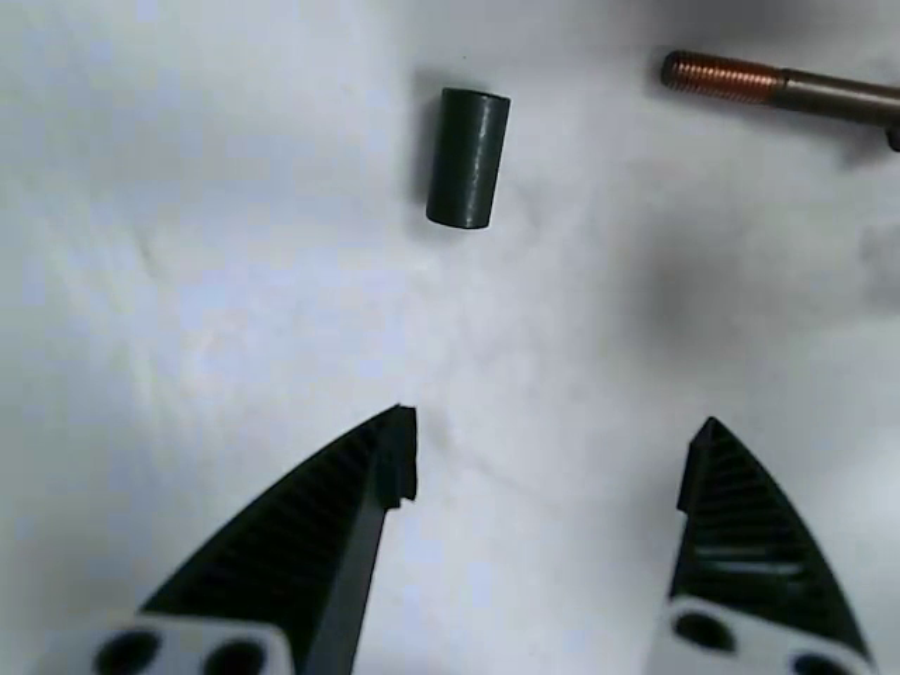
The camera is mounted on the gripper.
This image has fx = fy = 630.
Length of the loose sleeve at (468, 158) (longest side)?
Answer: ~3.4 cm
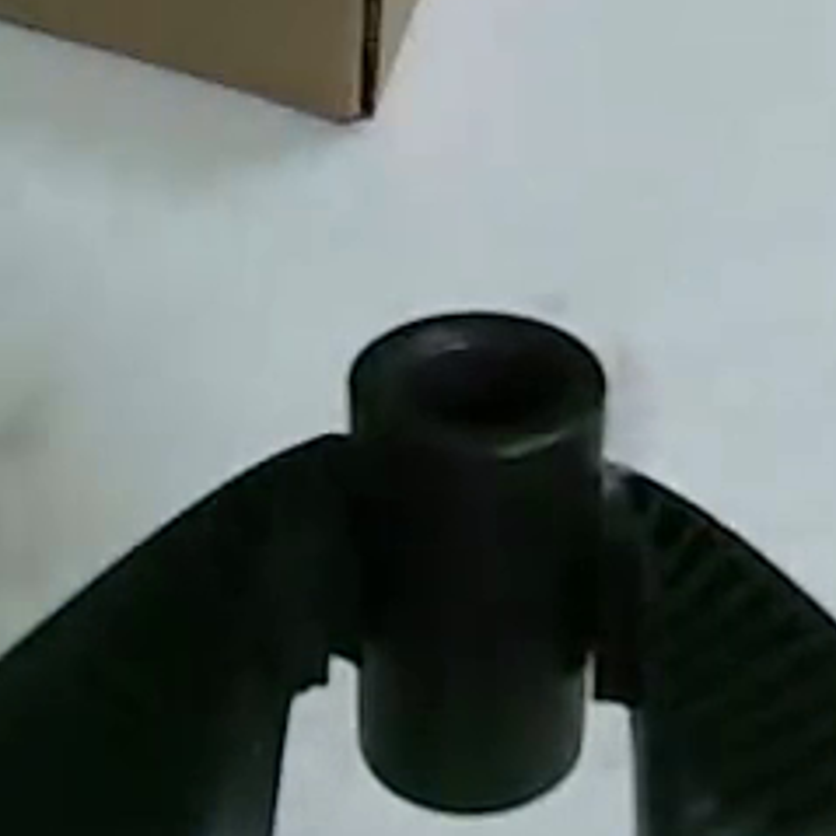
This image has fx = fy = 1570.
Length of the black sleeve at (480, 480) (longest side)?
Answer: ~4.4 cm
